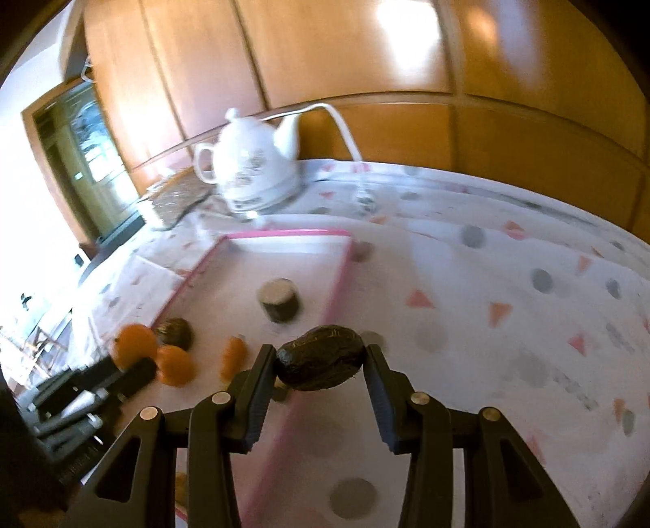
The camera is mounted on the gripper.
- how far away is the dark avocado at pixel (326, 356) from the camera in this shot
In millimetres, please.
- 106 mm
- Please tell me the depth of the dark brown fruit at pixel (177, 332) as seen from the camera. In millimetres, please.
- 220 mm
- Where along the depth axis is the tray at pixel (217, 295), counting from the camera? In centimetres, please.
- 27.9 cm
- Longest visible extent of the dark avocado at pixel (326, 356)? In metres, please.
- 0.042 m
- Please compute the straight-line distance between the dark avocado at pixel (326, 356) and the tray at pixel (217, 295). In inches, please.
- 8.4 in
